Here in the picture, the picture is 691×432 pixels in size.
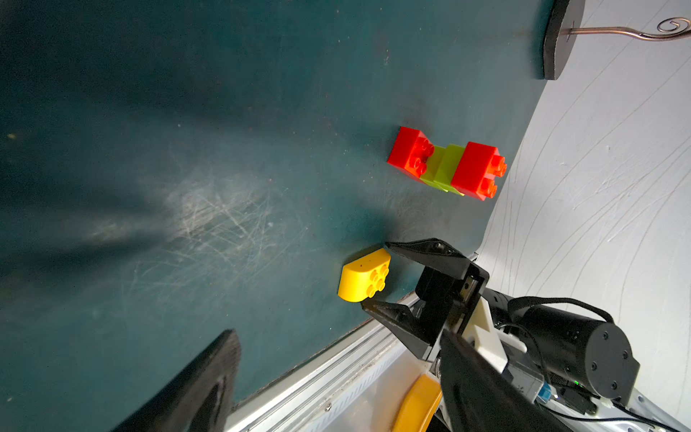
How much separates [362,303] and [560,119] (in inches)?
25.65

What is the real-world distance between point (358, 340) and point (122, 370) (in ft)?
0.761

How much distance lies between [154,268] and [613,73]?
83.2 centimetres

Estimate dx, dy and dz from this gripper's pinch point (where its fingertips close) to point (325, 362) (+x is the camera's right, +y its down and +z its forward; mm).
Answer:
(-18, 102, 161)

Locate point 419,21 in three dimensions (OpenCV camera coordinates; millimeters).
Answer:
(56, -127, 174)

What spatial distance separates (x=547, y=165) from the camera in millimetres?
586

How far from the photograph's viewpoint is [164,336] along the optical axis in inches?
4.82

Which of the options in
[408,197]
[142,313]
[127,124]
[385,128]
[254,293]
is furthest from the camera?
[408,197]

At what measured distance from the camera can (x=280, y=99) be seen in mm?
122

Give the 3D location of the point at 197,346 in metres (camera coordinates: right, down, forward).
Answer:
(-0.083, 0.074, 0.138)

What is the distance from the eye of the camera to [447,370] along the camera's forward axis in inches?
3.48

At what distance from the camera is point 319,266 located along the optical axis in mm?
192

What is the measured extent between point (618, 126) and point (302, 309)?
737mm

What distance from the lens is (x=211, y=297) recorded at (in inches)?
5.26

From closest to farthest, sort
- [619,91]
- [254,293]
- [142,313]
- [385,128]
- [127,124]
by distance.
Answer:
1. [127,124]
2. [142,313]
3. [254,293]
4. [385,128]
5. [619,91]

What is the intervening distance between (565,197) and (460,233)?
327mm

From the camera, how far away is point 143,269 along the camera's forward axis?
10.5 centimetres

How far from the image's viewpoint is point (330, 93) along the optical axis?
0.464 feet

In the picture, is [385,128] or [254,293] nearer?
[254,293]

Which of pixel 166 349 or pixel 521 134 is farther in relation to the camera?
pixel 521 134

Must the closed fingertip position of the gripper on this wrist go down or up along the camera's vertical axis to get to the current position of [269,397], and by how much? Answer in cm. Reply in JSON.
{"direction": "down", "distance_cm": 10.0}

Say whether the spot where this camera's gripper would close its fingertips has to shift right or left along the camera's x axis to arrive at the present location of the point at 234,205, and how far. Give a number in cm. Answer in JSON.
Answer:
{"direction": "left", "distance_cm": 5.6}

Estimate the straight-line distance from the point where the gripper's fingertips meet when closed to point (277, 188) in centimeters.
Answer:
8.4

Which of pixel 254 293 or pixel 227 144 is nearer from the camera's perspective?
pixel 227 144

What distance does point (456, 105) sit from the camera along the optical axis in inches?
10.31

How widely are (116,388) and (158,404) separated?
8.9 cm

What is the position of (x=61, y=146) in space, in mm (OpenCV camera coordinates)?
(-89, -19, 77)
